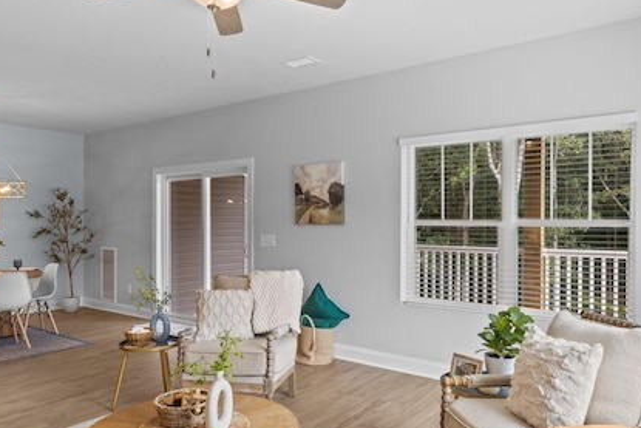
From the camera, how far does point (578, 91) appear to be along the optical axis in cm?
356

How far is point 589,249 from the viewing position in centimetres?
360

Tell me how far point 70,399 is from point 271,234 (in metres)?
2.44

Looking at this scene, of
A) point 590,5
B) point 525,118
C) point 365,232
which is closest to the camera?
point 590,5

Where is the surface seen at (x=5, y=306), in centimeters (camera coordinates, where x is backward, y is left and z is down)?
(-516, 319, 94)

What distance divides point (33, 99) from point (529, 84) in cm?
514

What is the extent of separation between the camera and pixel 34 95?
5.45m

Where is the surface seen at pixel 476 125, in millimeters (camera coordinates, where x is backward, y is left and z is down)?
(-4042, -1265, -713)

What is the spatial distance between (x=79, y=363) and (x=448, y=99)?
4.10 metres

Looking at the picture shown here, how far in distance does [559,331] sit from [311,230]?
3000 millimetres

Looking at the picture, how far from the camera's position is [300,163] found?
5.17 metres

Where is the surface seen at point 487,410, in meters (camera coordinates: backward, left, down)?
(-2.23, -0.74, 0.87)

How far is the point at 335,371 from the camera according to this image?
14.6 ft

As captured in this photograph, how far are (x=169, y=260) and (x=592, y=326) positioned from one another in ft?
18.1

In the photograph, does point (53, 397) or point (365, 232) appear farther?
point (365, 232)

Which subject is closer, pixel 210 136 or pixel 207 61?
pixel 207 61

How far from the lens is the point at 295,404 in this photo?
3.68 meters

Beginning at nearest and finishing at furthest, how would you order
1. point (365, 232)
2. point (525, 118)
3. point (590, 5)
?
point (590, 5), point (525, 118), point (365, 232)

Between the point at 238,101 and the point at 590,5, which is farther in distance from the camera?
the point at 238,101

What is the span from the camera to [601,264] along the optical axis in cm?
354

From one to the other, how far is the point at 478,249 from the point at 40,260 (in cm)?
630

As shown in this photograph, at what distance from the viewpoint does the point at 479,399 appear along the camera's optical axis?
2384 millimetres

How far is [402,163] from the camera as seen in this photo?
4.45 metres
